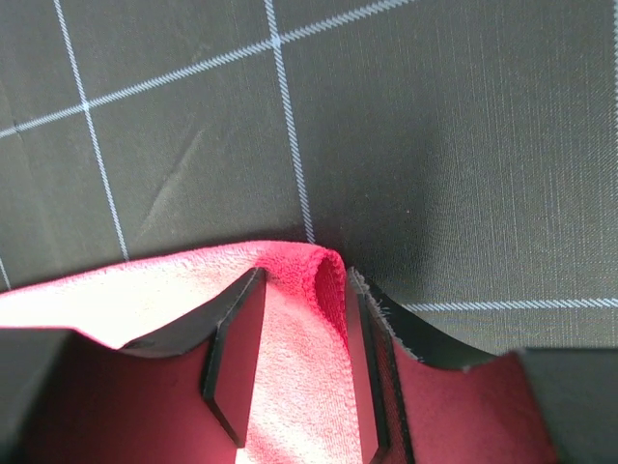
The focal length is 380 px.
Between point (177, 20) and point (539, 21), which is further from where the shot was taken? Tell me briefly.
Looks like point (177, 20).
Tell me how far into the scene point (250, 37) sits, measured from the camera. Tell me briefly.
Roughly 144 millimetres.
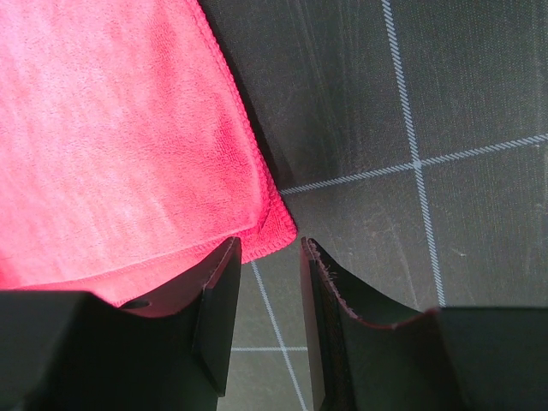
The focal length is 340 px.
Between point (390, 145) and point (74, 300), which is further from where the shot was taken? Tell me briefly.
Looks like point (390, 145).
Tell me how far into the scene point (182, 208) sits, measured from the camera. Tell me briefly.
Roughly 212 millimetres.
